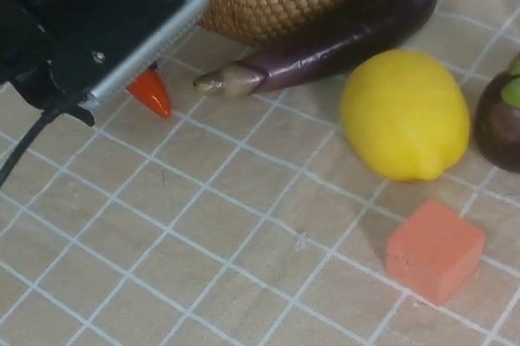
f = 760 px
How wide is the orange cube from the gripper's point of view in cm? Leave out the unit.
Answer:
4.8
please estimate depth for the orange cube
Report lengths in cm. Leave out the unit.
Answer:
39.7
